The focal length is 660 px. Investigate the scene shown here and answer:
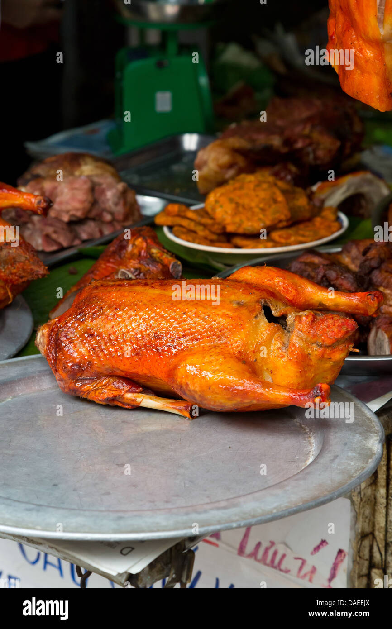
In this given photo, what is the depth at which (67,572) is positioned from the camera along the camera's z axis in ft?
6.23

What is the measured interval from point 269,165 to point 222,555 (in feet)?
6.73

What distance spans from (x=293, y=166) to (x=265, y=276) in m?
1.72

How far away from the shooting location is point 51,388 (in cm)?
180

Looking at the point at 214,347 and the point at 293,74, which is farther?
the point at 293,74

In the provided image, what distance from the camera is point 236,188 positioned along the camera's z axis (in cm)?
277

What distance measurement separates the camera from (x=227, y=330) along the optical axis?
153cm

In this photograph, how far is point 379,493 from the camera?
73.2 inches

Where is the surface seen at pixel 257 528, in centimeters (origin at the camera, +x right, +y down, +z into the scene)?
(18, 62, 189)

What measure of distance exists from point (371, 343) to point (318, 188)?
1.44 m

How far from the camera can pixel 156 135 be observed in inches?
183

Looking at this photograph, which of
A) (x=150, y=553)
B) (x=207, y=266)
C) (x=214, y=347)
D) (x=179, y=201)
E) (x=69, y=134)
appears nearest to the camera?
(x=150, y=553)

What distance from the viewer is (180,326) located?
1569 millimetres

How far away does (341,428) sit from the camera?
1519 mm

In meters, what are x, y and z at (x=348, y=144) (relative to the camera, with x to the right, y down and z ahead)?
(0.86, -0.96, 3.72)

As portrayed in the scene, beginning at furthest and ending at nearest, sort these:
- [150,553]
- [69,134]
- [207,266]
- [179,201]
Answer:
[69,134] → [179,201] → [207,266] → [150,553]

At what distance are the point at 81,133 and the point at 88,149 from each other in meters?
0.33

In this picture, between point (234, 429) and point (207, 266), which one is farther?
point (207, 266)

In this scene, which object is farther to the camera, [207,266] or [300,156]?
[300,156]

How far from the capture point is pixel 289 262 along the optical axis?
235cm

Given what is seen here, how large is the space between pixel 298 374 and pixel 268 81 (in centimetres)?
535

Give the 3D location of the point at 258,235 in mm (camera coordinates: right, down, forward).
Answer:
(258, -327, 2711)

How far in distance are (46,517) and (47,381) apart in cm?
60
